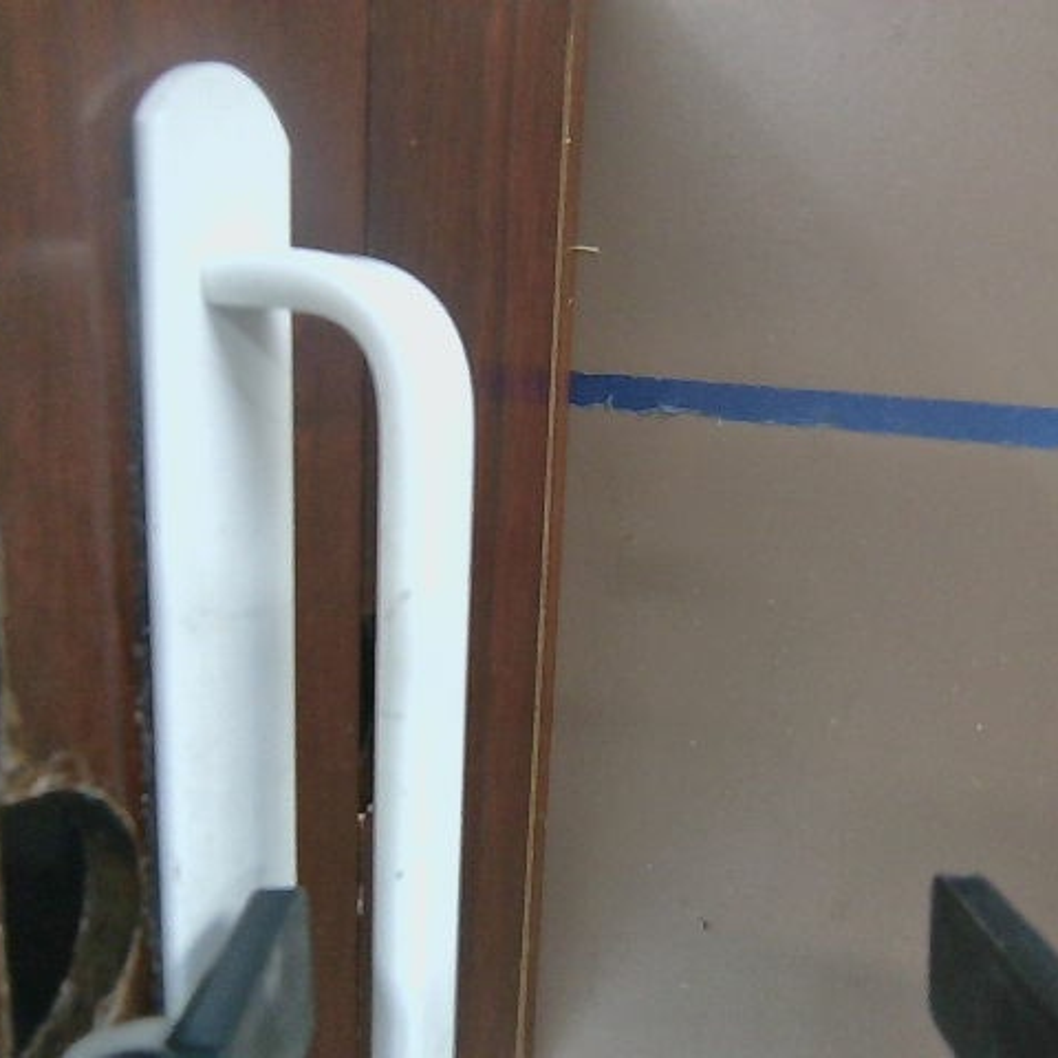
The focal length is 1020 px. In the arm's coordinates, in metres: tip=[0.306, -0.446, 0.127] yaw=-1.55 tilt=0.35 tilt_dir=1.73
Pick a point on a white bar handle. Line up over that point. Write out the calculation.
White bar handle: at (219, 270)
Going straight down, the gripper lands at: (739, 678)
Offset right in the picture ≈ -0.038 m
Offset up in the picture ≈ 0.096 m
Picture right, in the arm's axes = (cos(yaw), sin(yaw)) = (cos(-1.55), sin(-1.55)) = (0.021, -1.000)
Picture up, in the arm's axes = (-sin(yaw), cos(yaw)) = (1.000, 0.021)
Move = offset right × picture right + offset up × picture up = -0.038 × (0.021, -1.000) + 0.096 × (1.000, 0.021) = (0.095, 0.040) m
New position = tip + move = (0.306, -0.446) + (0.095, 0.040) = (0.401, -0.406) m
Length of the move = √(0.095² + 0.040²) = 0.103 m
Already lined up (within 0.02 m)? 0.103 ≥ 0.02, so no
